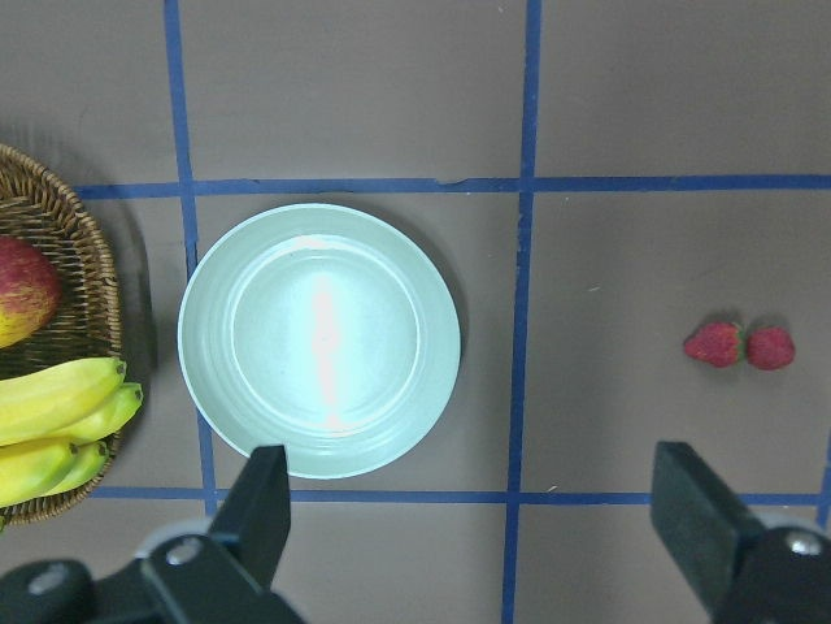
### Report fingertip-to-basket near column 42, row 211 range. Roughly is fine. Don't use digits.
forty-one centimetres

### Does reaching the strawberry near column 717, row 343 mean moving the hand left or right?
right

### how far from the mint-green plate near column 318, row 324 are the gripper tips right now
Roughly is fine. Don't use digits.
thirty centimetres

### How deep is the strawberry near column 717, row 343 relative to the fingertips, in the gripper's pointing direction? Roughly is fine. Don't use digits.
twenty-six centimetres

